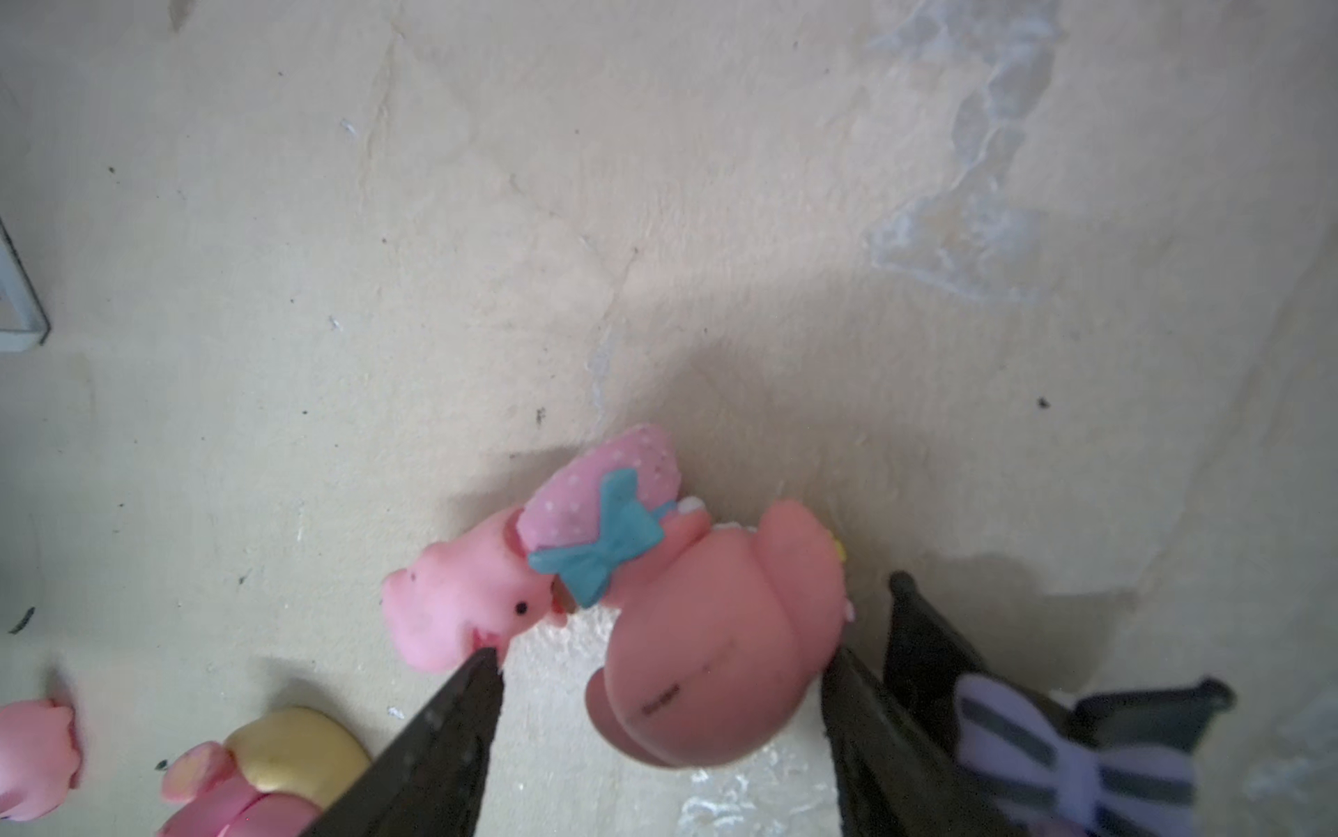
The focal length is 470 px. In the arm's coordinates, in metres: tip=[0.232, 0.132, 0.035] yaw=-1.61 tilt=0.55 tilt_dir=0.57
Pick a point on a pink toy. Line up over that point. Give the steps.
Pink toy: pixel (732, 600)
Spot straight below the gripper: (656, 681)
Gap right in the picture ≈ 0.017 m
Gap up in the picture ≈ 0.022 m
Picture right, in the arm's axes = (cos(yaw), sin(yaw)) = (cos(-1.61), sin(-1.61)) = (-0.039, -0.999)
Picture up, in the arm's axes = (-sin(yaw), cos(yaw)) = (0.999, -0.039)
Move = gap right × picture right + gap up × picture up = 0.017 × (-0.039, -0.999) + 0.022 × (0.999, -0.039) = (0.021, -0.018) m
Target = tip + move = (0.232, 0.132) + (0.021, -0.018) = (0.253, 0.114) m
Distance to move = √(0.021² + (-0.018)²) = 0.028 m
Already lined up (within 0.02 m)? 0.028 ≥ 0.02, so no
